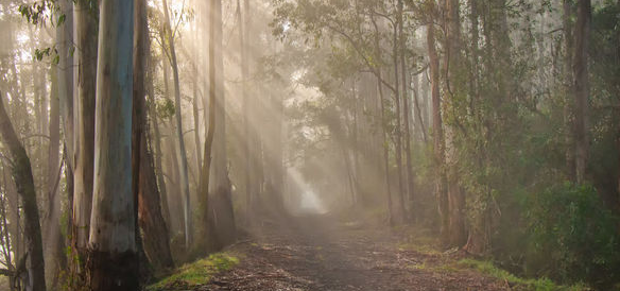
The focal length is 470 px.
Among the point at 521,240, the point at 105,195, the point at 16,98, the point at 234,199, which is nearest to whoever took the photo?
the point at 105,195

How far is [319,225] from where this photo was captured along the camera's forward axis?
76.5 feet

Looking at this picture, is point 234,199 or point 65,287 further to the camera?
point 234,199

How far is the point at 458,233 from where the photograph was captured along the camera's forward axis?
11810 mm

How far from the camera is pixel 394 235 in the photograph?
629 inches

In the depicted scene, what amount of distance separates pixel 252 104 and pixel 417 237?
17.4m

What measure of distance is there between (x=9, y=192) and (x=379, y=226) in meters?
16.1

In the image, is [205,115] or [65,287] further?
[205,115]

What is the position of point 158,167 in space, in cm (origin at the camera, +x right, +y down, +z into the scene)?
(-507, 73, 1588)

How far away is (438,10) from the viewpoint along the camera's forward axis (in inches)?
553

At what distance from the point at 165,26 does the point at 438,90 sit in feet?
26.3

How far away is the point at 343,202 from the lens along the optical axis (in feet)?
135

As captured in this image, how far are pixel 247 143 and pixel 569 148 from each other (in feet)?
46.0

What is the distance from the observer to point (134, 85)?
8181 millimetres

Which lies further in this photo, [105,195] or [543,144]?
[543,144]

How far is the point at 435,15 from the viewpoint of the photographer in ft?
45.3

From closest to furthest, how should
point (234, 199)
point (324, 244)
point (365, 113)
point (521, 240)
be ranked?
1. point (521, 240)
2. point (324, 244)
3. point (365, 113)
4. point (234, 199)

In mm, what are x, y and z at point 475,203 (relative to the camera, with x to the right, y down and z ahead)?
(3737, 1310, 10733)

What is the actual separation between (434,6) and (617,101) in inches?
239

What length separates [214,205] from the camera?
1399 centimetres

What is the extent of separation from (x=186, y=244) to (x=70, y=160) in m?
4.07

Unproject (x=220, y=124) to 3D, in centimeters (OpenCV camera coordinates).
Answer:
(-285, -66, 1506)

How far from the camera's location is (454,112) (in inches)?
441
